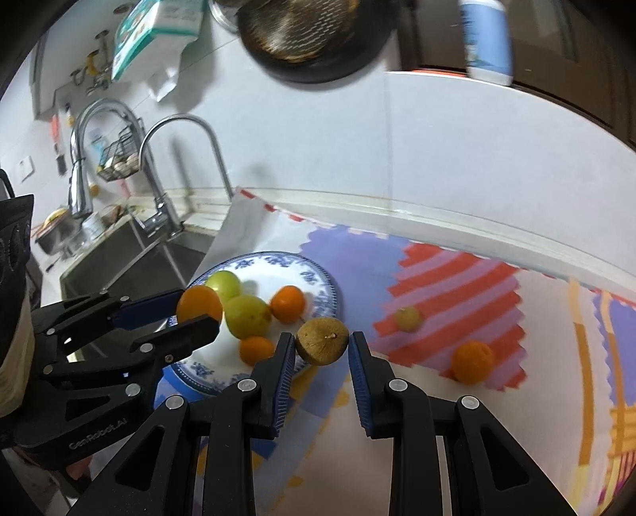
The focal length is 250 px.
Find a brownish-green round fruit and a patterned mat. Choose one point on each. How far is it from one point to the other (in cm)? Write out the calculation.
Brownish-green round fruit: pixel (322, 339), depth ≈ 11.6 cm
Patterned mat: pixel (457, 285), depth ≈ 28.0 cm
Offset across the image ≈ 17.4 cm
Depth offset = 28.0 − 11.6 = 16.4 cm
Straight-line distance = √(offset across the image² + depth offset²) = √(17.4² + 16.4²) = 23.9 cm
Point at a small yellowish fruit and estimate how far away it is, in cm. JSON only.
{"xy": [407, 318], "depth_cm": 23.5}
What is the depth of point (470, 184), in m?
0.263
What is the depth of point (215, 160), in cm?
45.0
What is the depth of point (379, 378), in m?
0.083
